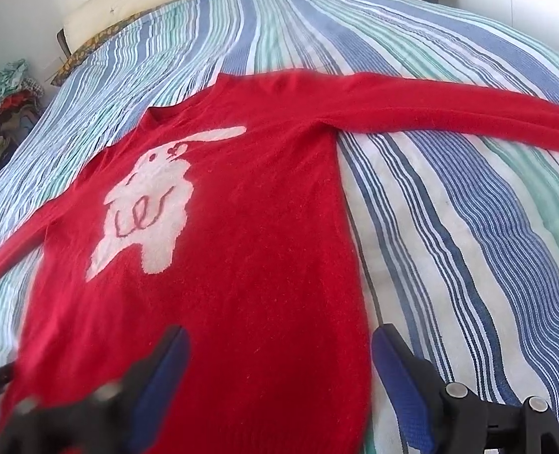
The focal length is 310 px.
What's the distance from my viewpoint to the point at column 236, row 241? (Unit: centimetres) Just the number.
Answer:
21.3
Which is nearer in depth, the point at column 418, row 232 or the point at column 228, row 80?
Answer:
point at column 418, row 232
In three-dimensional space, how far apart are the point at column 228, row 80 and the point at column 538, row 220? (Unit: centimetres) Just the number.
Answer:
40.8
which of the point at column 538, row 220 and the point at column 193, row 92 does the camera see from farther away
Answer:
point at column 193, row 92
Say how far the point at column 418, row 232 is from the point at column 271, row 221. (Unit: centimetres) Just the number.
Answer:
10.1
